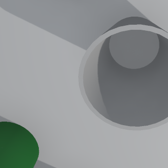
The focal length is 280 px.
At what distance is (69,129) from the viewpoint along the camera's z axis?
29.1 centimetres

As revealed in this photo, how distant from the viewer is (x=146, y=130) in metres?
0.277

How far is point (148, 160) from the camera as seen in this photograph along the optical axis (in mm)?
291

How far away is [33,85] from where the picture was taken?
276mm

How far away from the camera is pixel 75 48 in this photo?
0.253 m

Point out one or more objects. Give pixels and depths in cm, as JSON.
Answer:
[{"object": "cup", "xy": [136, 75], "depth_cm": 23.7}]

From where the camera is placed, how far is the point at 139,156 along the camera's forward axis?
29.1cm

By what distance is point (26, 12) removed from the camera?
247 millimetres
